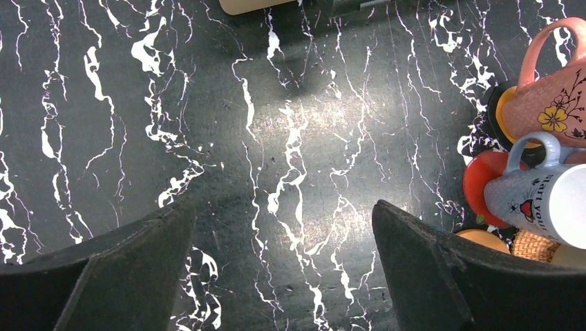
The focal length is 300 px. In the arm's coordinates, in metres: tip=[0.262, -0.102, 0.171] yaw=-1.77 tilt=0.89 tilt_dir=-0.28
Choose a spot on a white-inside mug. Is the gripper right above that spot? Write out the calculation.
White-inside mug: pixel (533, 196)
Where the gripper would land: (269, 186)
Gap right in the picture ≈ 0.218 m
Gap up in the picture ≈ -0.005 m
Picture right, in the arm's axes = (cos(yaw), sin(yaw)) = (cos(-1.77), sin(-1.77)) = (-0.198, -0.980)
Picture up, in the arm's axes = (-sin(yaw), cos(yaw)) = (0.980, -0.198)
Move = gap right × picture right + gap up × picture up = 0.218 × (-0.198, -0.980) + (-0.005) × (0.980, -0.198) = (-0.048, -0.213) m
Target = tip + move = (0.262, -0.102) + (-0.048, -0.213) = (0.214, -0.315) m
Length of the move = √((-0.048)² + (-0.213)²) = 0.218 m
Lined up (within 0.02 m)? 0.218 ≥ 0.02, so no
